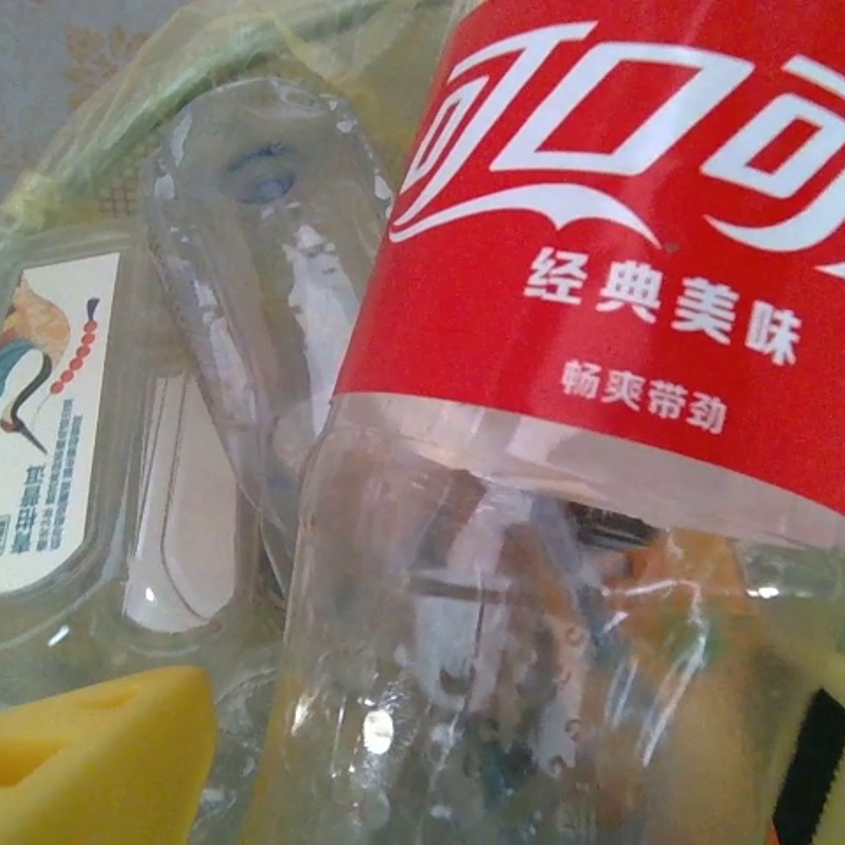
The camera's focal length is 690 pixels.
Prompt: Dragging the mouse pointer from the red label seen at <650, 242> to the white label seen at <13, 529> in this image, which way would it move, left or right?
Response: Left.

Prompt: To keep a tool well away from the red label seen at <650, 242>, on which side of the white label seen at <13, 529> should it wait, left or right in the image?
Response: Left.

